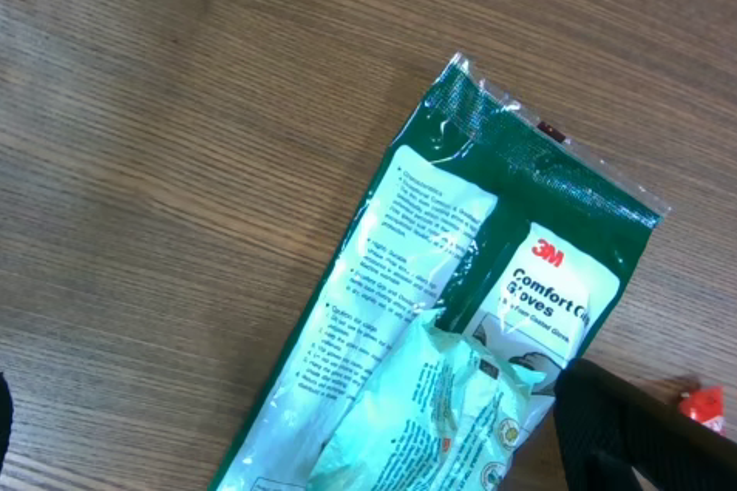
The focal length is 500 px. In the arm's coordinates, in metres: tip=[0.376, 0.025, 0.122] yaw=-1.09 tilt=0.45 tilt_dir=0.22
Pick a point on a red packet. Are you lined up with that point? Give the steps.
Red packet: pixel (700, 405)
Spot straight below the gripper: (256, 280)
Gap right in the picture ≈ 0.231 m
Gap up in the picture ≈ -0.069 m
Picture right, in the arm's axes = (cos(yaw), sin(yaw)) = (cos(-1.09), sin(-1.09)) = (0.462, -0.887)
Picture up, in the arm's axes = (-sin(yaw), cos(yaw)) = (0.887, 0.462)
Move = gap right × picture right + gap up × picture up = 0.231 × (0.462, -0.887) + (-0.069) × (0.887, 0.462) = (0.046, -0.237) m
Goal = tip + move = (0.376, 0.025) + (0.046, -0.237) = (0.422, -0.212) m
Distance to move = √(0.046² + (-0.237)²) = 0.241 m
Lined up (within 0.02 m)? 0.241 ≥ 0.02, so no
